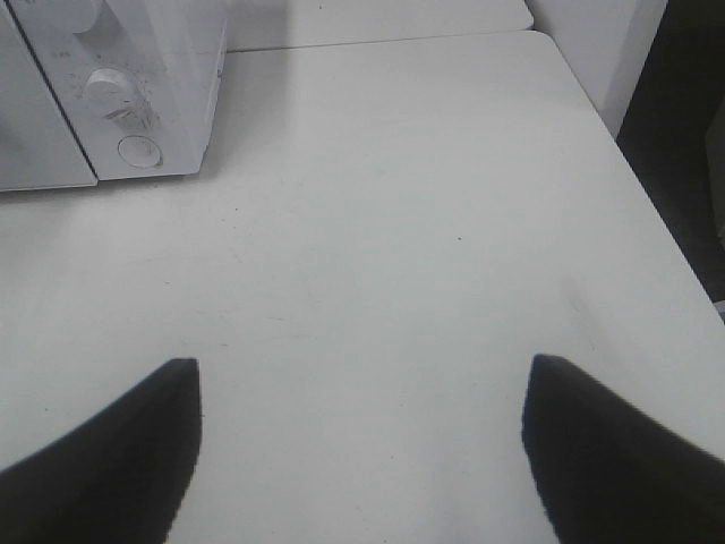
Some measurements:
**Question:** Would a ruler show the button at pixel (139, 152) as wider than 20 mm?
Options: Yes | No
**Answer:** Yes

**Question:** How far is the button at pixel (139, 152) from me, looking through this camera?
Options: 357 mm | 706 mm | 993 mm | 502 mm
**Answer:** 502 mm

